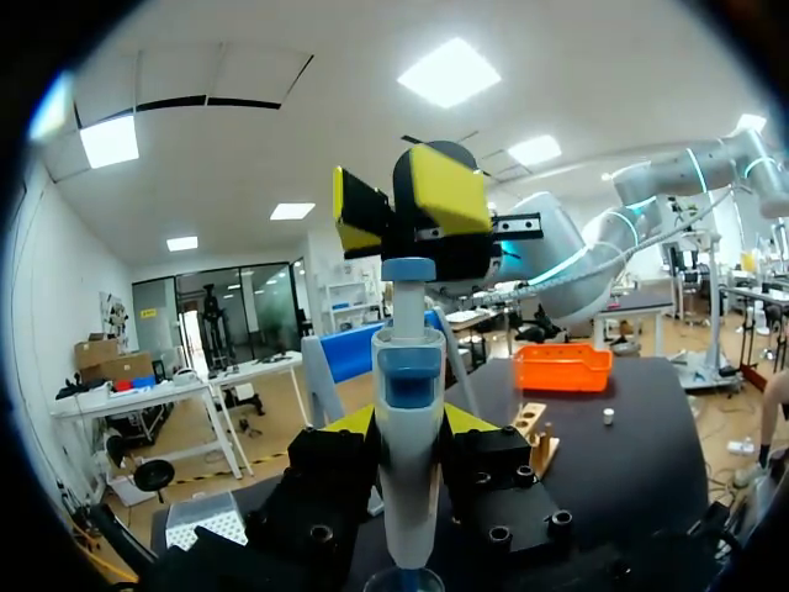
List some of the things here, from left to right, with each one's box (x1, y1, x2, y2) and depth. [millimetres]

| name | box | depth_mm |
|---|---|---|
| white table | [208, 352, 311, 426] | 1456 |
| blue chair | [302, 307, 478, 428] | 351 |
| orange plastic bin | [513, 343, 613, 392] | 544 |

